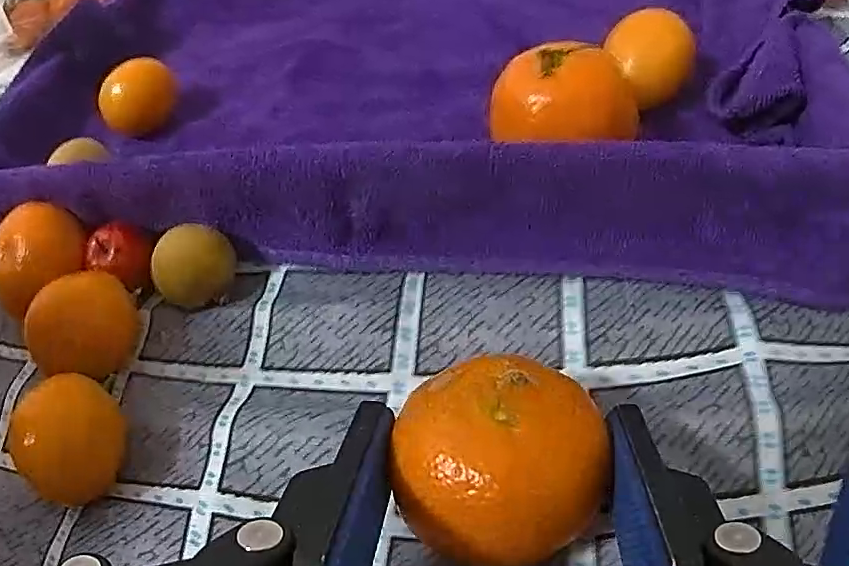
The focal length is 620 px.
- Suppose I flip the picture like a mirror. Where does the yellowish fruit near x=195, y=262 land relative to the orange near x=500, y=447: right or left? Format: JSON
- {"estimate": "right"}
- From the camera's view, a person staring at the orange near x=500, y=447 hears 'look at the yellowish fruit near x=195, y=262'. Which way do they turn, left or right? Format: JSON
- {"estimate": "left"}
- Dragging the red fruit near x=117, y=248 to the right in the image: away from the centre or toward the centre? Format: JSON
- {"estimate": "toward the centre"}
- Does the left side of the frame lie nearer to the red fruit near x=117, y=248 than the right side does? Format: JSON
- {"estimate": "yes"}
